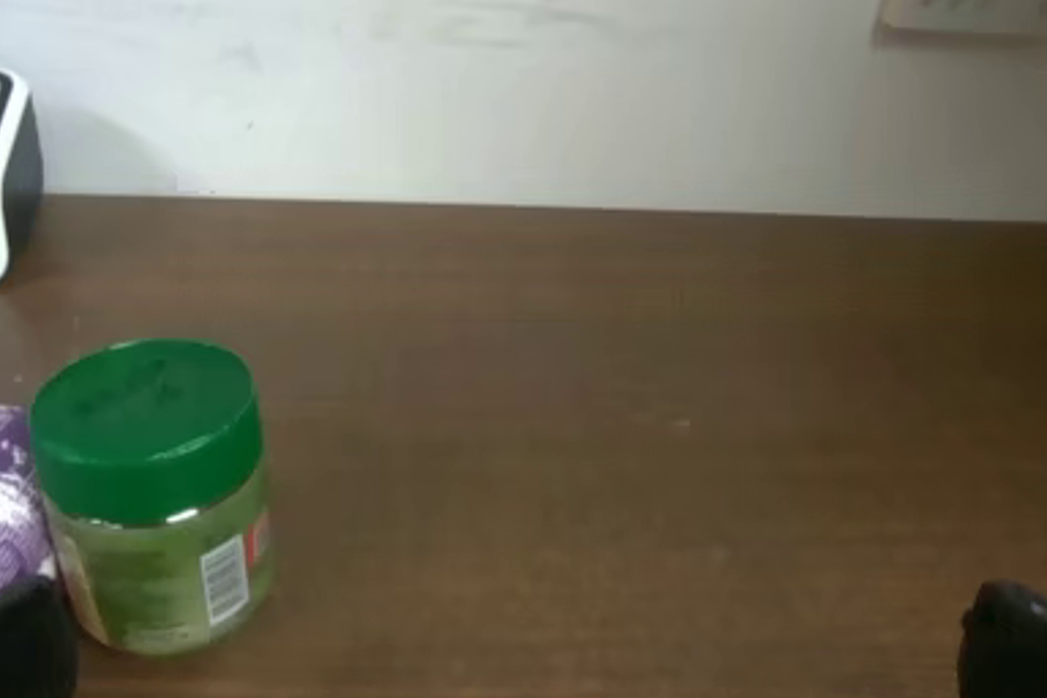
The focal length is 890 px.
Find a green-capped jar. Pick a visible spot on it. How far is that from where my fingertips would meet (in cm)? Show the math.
Where the fingertips would meet: pixel (505, 627), depth ≈ 9.5 cm
Green-capped jar: pixel (148, 413), depth ≈ 26.6 cm
Ahead = object depth − fingertip depth = 26.6 − 9.5 = 17.1 cm
Right of the fingertips ≈ -10.8 cm
Down from the fingertips ≈ -0.1 cm
Straight-line distance = √(ahead² + right² + down²) = √(17.1² + (-10.8)² + (-0.1)²) = 20.2 cm
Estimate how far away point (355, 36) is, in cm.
57.0
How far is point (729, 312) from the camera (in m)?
0.52
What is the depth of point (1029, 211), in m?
0.69
